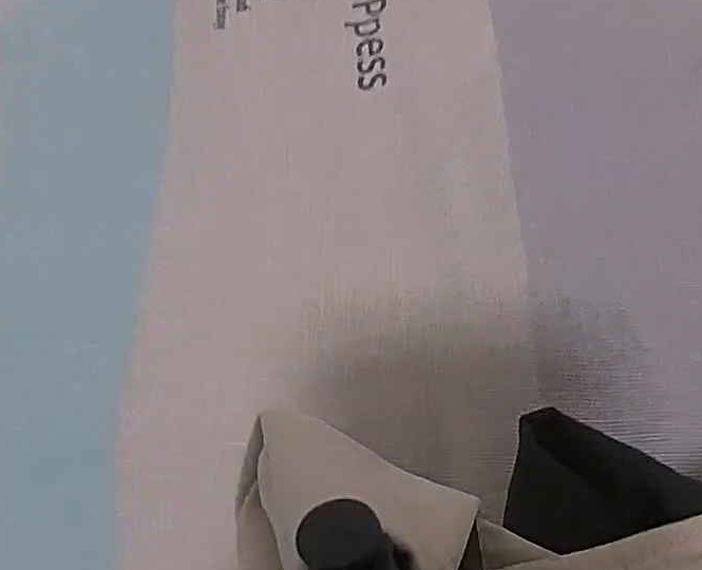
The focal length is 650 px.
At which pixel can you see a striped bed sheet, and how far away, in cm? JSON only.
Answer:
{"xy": [331, 219], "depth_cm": 20.4}

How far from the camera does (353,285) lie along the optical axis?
19.2cm

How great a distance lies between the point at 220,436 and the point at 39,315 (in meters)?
0.100

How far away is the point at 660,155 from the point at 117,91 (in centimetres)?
21.7

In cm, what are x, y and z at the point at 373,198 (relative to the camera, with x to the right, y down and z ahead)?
(0.7, -2.7, 20.2)

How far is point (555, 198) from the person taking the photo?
185 millimetres

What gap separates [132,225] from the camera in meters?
0.231

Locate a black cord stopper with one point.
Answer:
[344,540]

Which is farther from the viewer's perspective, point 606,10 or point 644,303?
point 606,10

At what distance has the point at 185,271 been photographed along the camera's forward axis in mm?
214

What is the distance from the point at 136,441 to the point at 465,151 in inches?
5.46

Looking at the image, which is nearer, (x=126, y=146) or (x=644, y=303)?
(x=644, y=303)

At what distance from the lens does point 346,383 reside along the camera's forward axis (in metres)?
0.180

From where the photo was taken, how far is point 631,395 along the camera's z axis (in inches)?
6.17

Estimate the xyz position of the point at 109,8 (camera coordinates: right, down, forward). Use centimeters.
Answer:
(-12.3, -14.1, 28.8)

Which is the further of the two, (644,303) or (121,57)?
(121,57)

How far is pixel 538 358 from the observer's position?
16.7 cm

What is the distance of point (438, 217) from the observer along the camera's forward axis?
0.633 feet

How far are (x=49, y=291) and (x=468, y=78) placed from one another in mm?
173
